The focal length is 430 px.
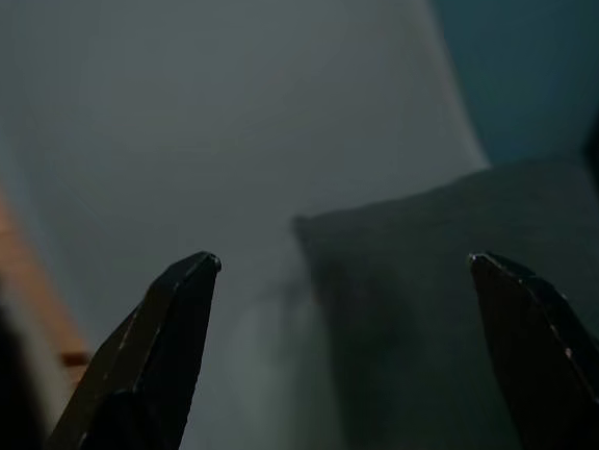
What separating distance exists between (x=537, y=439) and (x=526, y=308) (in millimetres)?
24

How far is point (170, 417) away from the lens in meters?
0.079

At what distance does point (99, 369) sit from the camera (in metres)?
0.070

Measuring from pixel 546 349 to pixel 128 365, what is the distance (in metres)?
0.073

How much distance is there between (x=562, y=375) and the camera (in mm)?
71

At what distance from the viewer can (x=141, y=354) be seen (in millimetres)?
72

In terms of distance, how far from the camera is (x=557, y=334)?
7.3 centimetres

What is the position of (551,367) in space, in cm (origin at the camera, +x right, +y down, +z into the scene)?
(4.5, 2.5, 7.4)

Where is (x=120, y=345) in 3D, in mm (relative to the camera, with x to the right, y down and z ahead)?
(-30, 20, 72)

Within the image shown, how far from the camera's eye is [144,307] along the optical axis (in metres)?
0.079

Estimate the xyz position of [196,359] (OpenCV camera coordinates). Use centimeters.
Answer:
(-2.3, 3.0, 9.7)

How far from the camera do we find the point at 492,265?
96 mm

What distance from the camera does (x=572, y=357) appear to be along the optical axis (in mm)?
69

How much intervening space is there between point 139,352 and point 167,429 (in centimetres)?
1.7

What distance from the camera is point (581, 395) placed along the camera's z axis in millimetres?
66
